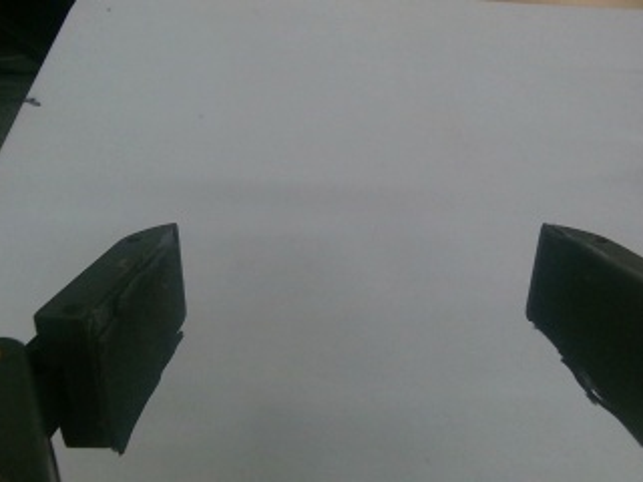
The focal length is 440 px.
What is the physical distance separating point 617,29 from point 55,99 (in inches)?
13.80

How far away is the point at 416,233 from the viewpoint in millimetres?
178

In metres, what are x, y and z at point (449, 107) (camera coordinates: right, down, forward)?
(0.067, -0.070, 0.229)

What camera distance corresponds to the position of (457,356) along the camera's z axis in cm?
15.0

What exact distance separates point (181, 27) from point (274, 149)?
11.0cm

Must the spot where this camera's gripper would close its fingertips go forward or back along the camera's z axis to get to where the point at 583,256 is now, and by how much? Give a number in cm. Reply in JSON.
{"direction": "back", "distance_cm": 2.7}

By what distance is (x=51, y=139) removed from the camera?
0.610 ft

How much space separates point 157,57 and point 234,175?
9.4 cm

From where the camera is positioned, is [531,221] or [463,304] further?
[531,221]

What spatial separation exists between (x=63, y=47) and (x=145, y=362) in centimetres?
21.7

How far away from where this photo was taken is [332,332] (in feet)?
0.49

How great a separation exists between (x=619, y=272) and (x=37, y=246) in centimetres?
17.4

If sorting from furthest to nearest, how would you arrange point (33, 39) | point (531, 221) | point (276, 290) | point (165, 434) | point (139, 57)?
point (33, 39) → point (139, 57) → point (531, 221) → point (276, 290) → point (165, 434)

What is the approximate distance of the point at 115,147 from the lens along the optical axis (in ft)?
0.61

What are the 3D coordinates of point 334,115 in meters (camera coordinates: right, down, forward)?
(0.006, -0.062, 0.216)

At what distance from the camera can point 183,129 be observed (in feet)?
0.65

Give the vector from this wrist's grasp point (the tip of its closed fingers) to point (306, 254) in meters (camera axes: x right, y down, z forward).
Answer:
(-0.013, 0.003, 0.055)

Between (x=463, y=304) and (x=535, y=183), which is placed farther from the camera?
(x=535, y=183)

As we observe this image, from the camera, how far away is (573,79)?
25.8 centimetres

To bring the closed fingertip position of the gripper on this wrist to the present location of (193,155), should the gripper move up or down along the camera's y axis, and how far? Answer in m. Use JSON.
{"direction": "up", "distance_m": 0.039}

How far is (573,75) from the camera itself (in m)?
0.26

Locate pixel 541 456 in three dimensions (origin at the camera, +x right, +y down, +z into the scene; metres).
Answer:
(0.067, 0.066, 0.134)

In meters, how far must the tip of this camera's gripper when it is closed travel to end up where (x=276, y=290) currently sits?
0.05

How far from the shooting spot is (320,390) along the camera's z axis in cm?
13.8

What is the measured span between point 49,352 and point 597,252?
0.309 ft

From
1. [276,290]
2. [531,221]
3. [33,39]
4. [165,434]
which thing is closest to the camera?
[165,434]

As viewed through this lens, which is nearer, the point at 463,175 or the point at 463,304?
the point at 463,304
